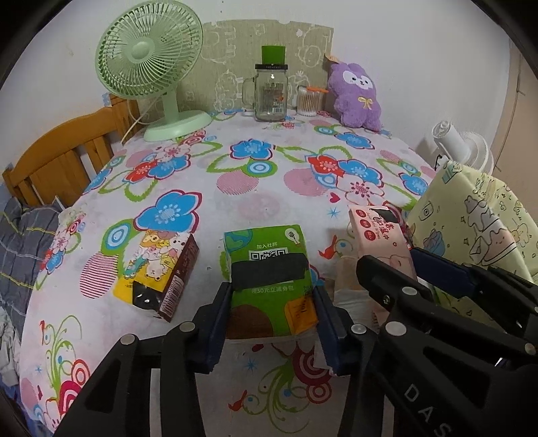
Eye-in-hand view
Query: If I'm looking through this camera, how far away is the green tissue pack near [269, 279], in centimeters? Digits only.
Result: 11.0
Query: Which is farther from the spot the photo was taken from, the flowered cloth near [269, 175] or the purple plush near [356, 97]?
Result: purple plush
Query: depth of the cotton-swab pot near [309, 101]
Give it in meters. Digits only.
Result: 0.437
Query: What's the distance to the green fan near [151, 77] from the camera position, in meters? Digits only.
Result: 0.239
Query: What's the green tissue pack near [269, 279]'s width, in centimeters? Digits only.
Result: 4.3
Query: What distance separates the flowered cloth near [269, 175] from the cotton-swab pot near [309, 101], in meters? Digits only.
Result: 0.329
